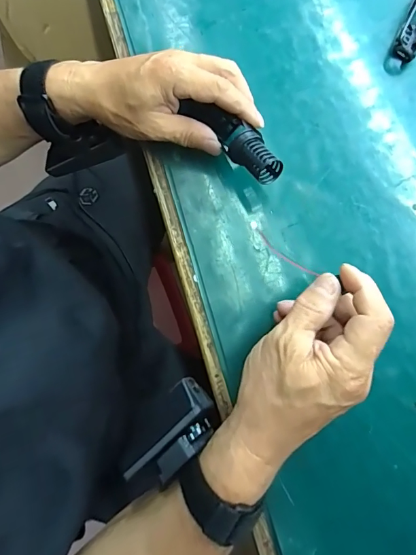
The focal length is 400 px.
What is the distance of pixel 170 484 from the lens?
1.062ft

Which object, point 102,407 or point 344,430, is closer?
point 344,430

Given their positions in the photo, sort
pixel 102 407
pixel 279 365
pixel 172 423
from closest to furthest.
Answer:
pixel 279 365 < pixel 172 423 < pixel 102 407

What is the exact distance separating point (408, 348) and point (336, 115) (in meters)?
0.22

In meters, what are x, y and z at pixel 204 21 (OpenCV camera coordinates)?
(-0.004, -0.257, 0.364)

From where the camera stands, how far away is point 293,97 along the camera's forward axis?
35.9 cm

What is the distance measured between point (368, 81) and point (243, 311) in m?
0.25

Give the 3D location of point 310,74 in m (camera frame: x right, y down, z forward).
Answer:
(0.100, -0.199, 0.357)

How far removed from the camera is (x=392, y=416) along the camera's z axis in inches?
13.54

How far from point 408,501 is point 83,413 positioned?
10.37 inches

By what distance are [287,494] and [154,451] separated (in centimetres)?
11.2

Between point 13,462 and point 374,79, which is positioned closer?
point 13,462

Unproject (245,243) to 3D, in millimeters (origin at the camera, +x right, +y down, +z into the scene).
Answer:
(34, -33, 357)

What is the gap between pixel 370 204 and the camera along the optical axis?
1.154ft

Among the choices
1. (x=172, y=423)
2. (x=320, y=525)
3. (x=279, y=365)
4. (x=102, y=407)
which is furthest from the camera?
(x=102, y=407)

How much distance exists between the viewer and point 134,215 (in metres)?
0.61

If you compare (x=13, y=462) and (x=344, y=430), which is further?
(x=344, y=430)

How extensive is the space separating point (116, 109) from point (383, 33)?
0.28m

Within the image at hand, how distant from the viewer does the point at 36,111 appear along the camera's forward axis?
0.32 meters

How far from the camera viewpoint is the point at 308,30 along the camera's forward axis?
1.183 feet

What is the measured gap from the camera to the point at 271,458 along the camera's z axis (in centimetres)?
28.2

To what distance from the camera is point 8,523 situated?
27.3 cm
